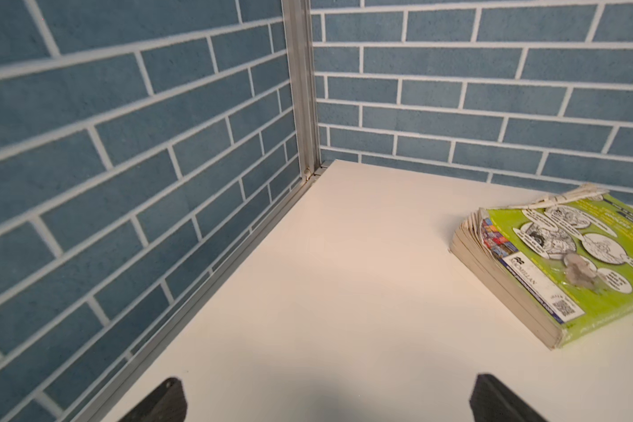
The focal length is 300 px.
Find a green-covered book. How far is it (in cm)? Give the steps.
Position in the image: (574, 259)
Edges: (556, 195), (614, 319)
Apparent size = sqrt((614 - 556)^2 + (319 - 195)^2) = 137 px
Physical size ≈ 13.3 cm
Depth = focal length * physical size / apparent size = 300 * 13.3 / 137 = 29.1 cm
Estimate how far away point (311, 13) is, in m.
0.45
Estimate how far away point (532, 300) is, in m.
0.24
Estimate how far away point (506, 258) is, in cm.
26.8
